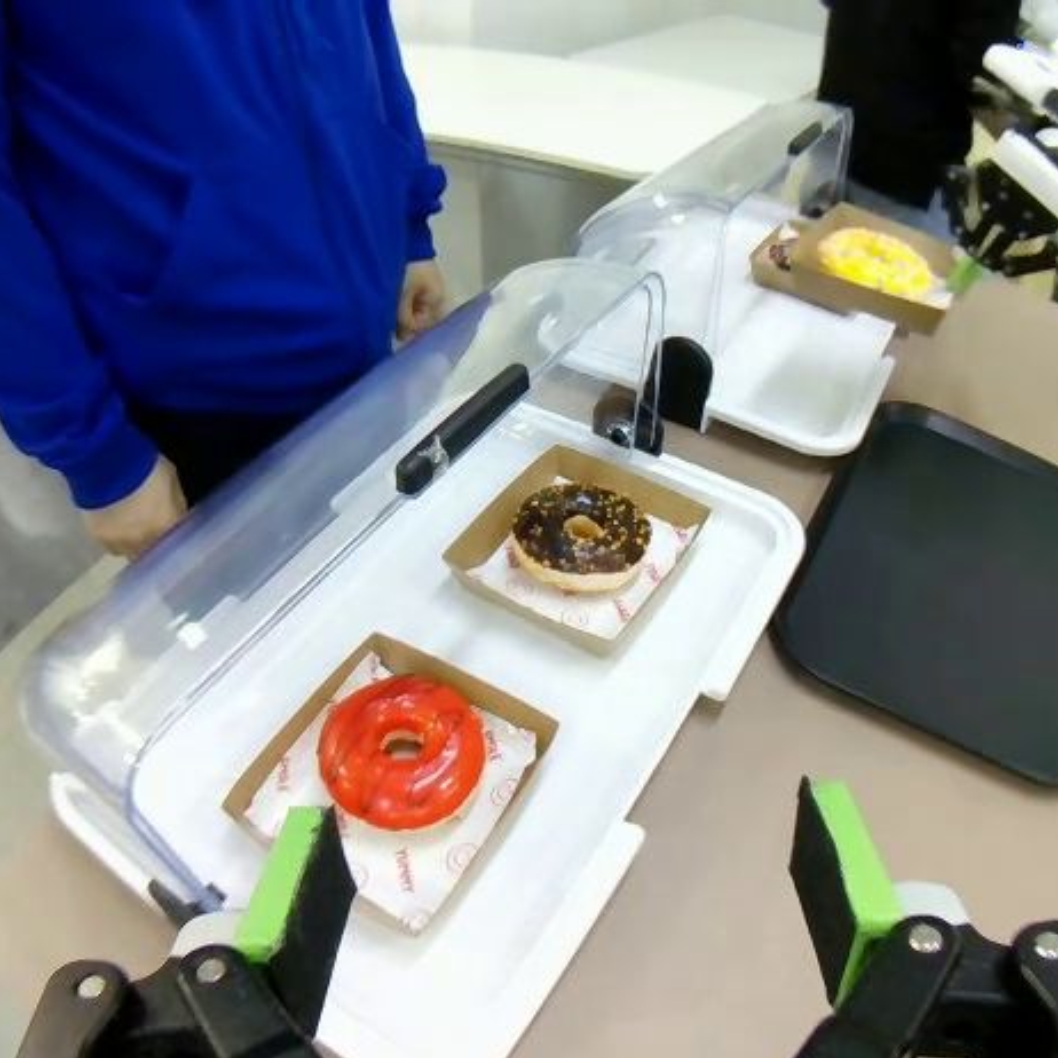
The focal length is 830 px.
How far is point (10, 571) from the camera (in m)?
1.89
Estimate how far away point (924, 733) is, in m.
0.48
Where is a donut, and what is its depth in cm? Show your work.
Pixel: (401, 745)
Endpoints: (319, 753), (484, 753)
Apparent size = 484 − 319 = 165 px
Physical size ≈ 9.0 cm
Distance from the camera = focal length × physical size ÷ apparent size = 830 × 9.0 ÷ 165 = 45.3 cm
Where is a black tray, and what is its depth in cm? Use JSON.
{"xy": [956, 589], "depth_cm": 55.8}
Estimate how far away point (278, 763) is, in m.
0.46
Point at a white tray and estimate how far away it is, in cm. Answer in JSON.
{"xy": [804, 367], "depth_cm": 73.7}
